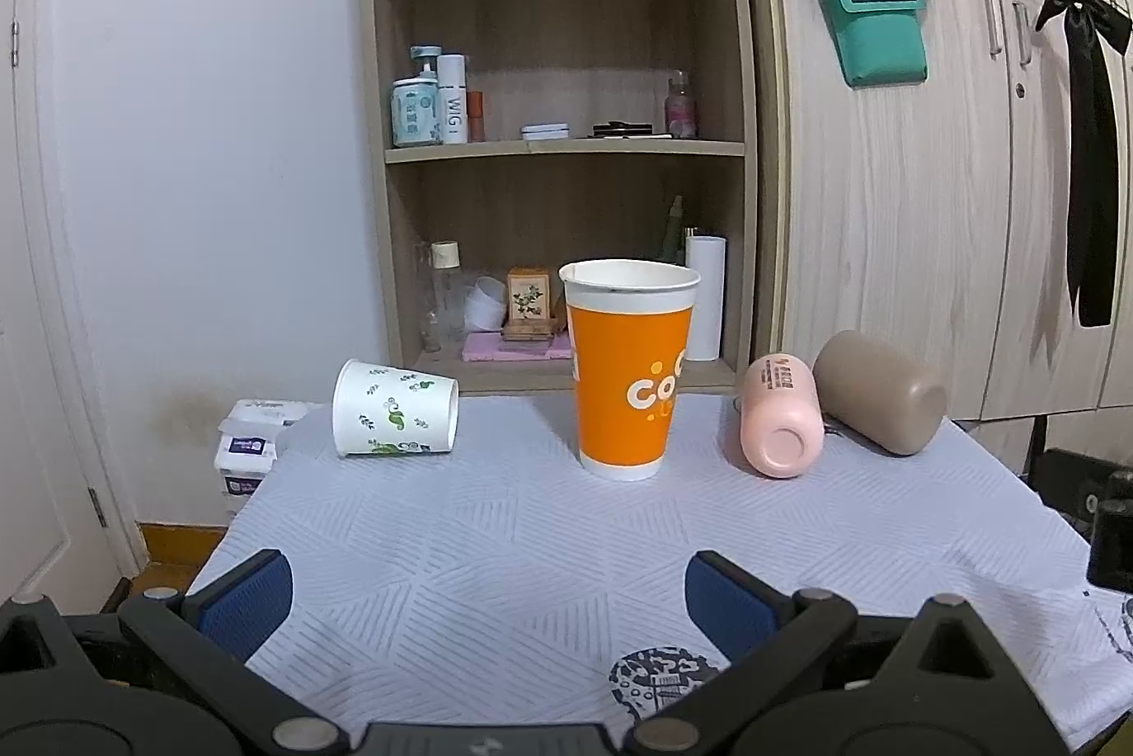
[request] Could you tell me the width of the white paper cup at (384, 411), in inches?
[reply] About 2.4 inches.
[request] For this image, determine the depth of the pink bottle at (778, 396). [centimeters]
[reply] About 39.0 centimeters.
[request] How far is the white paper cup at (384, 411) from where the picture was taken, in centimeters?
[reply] About 43.2 centimeters.
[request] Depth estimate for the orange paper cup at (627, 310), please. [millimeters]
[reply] About 359 millimeters.
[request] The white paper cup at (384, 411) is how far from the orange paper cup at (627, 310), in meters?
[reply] About 0.182 meters.
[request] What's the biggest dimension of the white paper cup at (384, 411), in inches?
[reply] About 3.5 inches.
